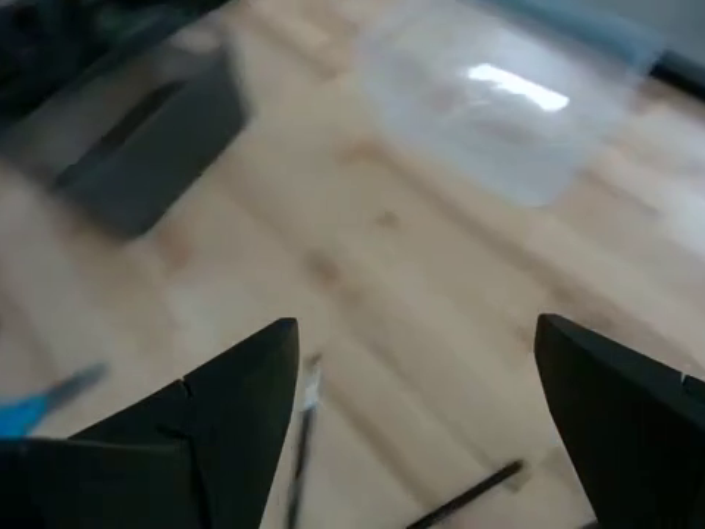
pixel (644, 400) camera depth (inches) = 2.7
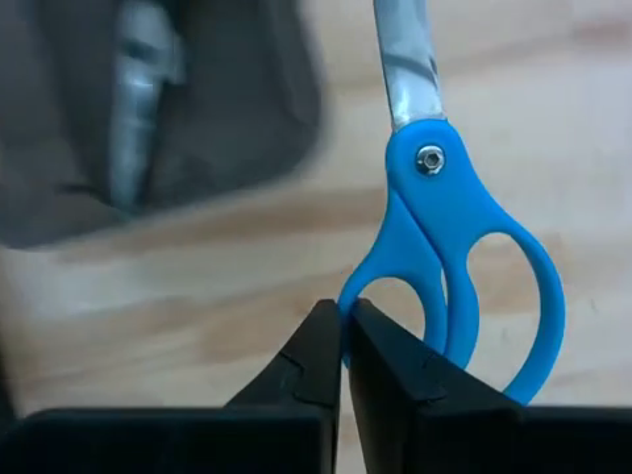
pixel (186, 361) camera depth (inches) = 9.5
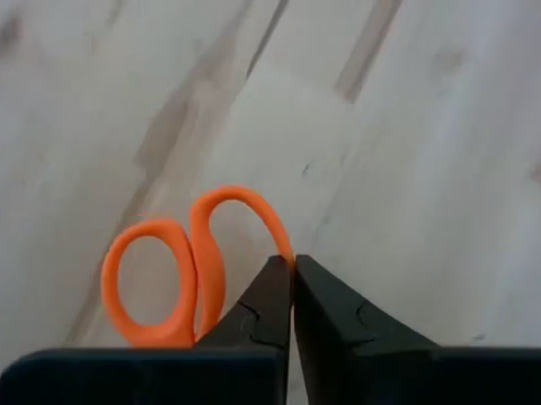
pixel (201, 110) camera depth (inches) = 5.3
